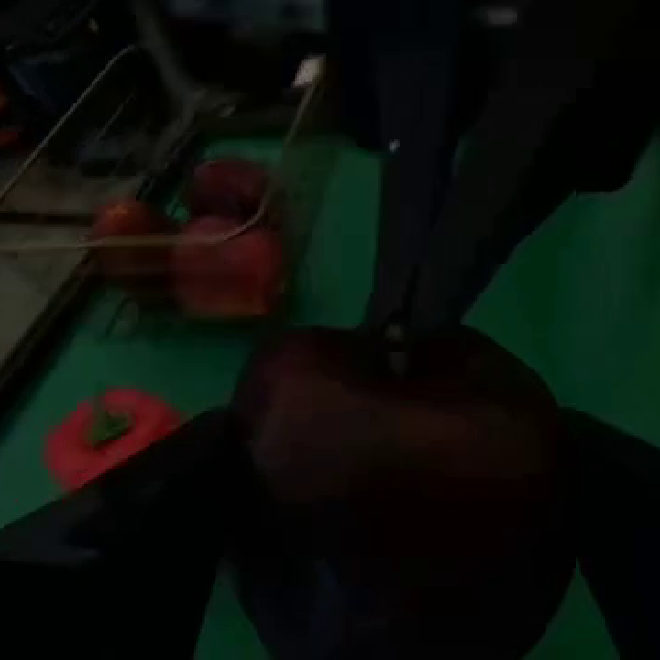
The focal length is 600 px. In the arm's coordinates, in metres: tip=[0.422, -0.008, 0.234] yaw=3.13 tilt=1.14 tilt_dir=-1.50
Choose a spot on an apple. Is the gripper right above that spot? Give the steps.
Apple: at (228, 274)
Going straight down, the gripper lands at: (399, 438)
Error right in the picture ~ -0.126 m
Error up in the picture ~ 0.267 m
Picture right, in the arm's axes = (cos(yaw), sin(yaw)) = (cos(3.13), sin(3.13)) = (-1.000, 0.012)
Picture up, in the arm's axes = (-sin(yaw), cos(yaw)) = (-0.012, -1.000)
Move = error right * picture right + error up * picture up = -0.126 * (-1.000, 0.012) + 0.267 * (-0.012, -1.000) = (0.123, -0.269) m
New position = tip + move = (0.422, -0.008) + (0.123, -0.269) = (0.545, -0.277) m
Length of the move = sqrt(0.123**2 + (-0.269)**2) = 0.296 m
Lined up (within 0.02 m)? 0.296 >= 0.02, so no
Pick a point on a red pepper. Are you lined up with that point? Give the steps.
Red pepper: at (118, 422)
Going straight down, the gripper lands at: (399, 438)
Error right in the picture ~ -0.166 m
Error up in the picture ~ 0.131 m
Picture right, in the arm's axes = (cos(yaw), sin(yaw)) = (cos(3.13), sin(3.13)) = (-1.000, 0.012)
Picture up, in the arm's axes = (-sin(yaw), cos(yaw)) = (-0.012, -1.000)
Move = error right * picture right + error up * picture up = -0.166 * (-1.000, 0.012) + 0.131 * (-0.012, -1.000) = (0.164, -0.133) m
New position = tip + move = (0.422, -0.008) + (0.164, -0.133) = (0.586, -0.141) m
Length of the move = sqrt(0.164**2 + (-0.133)**2) = 0.211 m
Lined up (within 0.02 m)? 0.211 >= 0.02, so no
